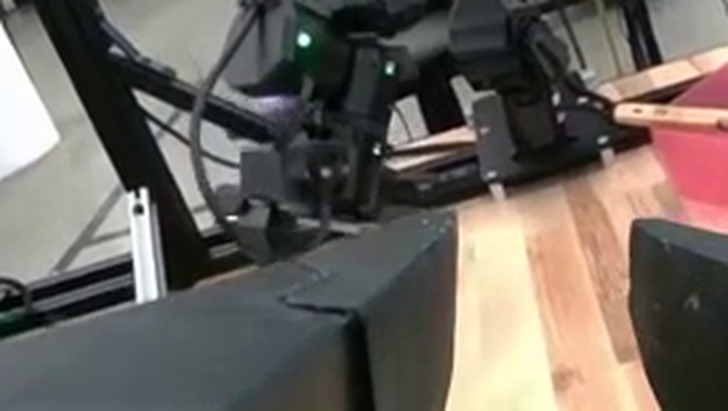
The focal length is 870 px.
From where the picture was taken, the point at (x=537, y=356) is about 0.583 metres away.
From where the picture was taken, the point at (x=620, y=380) is about 0.531 metres away.
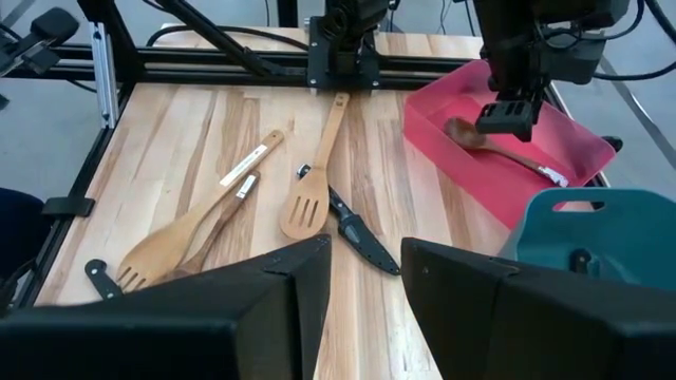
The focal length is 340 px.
From where the picture was taken, the point at (x=488, y=50) is about 0.398 metres away.
From where the picture was taken, the point at (x=218, y=53) is about 0.617 metres away.
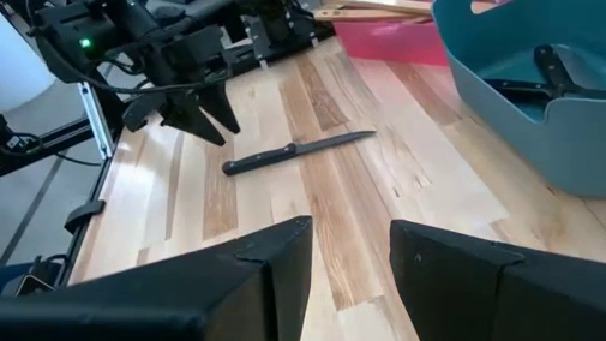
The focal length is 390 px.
From where the picture was taken, the point at (x=538, y=177) is about 0.356 metres away.
From where the picture was taken, the point at (x=85, y=174) is about 2.630 metres away.
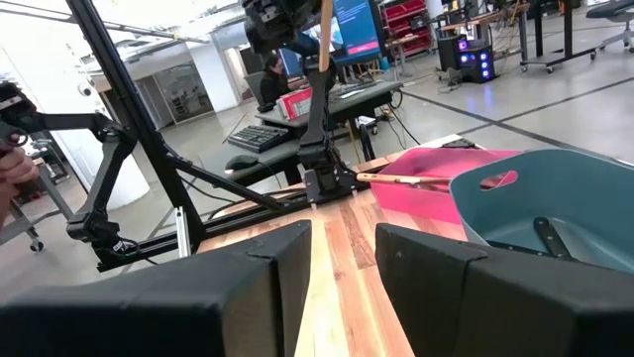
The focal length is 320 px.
From where the picture was taken, the point at (x=348, y=31) is about 1.053 metres away.
From where the picture was taken, the point at (x=401, y=70) is about 5.600 metres away.
